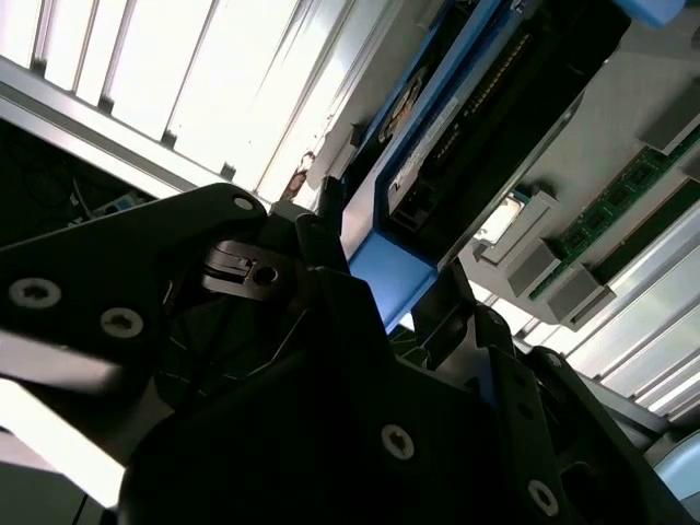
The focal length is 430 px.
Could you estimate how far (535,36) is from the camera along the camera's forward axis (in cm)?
9.5

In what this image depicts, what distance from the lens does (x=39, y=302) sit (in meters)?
0.062

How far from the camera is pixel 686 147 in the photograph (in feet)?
0.713

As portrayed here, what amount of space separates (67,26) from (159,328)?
25.1cm

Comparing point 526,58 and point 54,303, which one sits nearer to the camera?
point 54,303

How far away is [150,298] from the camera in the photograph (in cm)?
7.1

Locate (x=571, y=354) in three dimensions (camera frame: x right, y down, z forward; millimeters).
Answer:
(172, 73, 331)

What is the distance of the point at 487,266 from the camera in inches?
10.87

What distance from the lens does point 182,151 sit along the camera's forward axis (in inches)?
10.50

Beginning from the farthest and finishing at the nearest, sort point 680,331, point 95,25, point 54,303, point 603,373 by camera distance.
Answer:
point 603,373 > point 680,331 > point 95,25 > point 54,303

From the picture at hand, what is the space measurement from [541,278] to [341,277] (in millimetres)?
207

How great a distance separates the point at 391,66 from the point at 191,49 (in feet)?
0.362

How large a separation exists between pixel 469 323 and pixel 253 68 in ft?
0.637

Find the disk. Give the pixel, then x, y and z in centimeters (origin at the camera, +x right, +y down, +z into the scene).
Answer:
(465, 137), at (2.8, -2.9, 10.3)

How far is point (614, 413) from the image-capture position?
362 millimetres

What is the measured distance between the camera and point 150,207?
9.0 centimetres

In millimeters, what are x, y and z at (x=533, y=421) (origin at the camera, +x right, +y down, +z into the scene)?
(36, 31, 83)

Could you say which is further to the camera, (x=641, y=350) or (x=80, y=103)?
(x=641, y=350)
